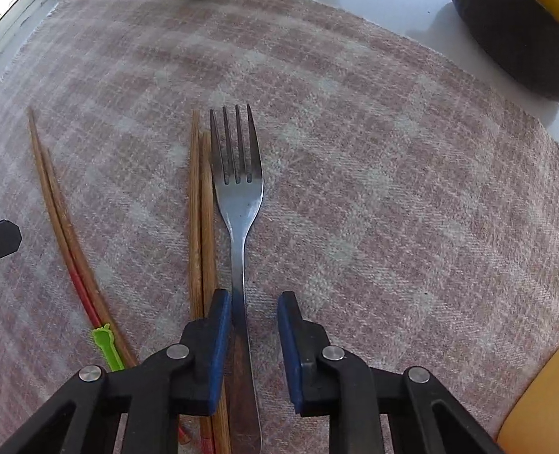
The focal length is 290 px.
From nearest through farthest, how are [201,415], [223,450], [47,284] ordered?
[201,415] → [223,450] → [47,284]

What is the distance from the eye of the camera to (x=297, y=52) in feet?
0.49

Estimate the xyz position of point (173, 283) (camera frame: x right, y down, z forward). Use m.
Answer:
(-0.052, 0.029, 0.134)

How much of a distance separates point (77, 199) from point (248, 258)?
0.12 metres

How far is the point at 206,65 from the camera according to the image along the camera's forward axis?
0.15 m

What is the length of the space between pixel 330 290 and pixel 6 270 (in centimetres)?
23.5

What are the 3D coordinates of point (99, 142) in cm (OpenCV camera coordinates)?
(-11.5, -5.5, 15.3)

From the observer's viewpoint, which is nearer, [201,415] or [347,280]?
[201,415]

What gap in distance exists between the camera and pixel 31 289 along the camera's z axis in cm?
14.1

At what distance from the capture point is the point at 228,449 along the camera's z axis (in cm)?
11.3

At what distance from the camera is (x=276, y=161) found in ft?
0.46

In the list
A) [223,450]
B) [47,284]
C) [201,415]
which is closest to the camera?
[201,415]

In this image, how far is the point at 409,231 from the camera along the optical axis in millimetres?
129

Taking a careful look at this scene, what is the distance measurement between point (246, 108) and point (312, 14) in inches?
3.60

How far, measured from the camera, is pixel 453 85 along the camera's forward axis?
0.459 ft

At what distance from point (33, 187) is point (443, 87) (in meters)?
0.29

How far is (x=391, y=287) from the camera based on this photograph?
12.6cm

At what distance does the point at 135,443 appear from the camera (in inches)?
1.65

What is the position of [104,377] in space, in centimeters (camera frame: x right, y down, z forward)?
(-4.7, 4.2, 6.0)

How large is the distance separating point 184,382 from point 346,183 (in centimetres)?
11.0

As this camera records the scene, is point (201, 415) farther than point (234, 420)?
No

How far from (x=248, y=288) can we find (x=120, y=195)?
0.296ft

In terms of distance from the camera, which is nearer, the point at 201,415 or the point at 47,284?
the point at 201,415
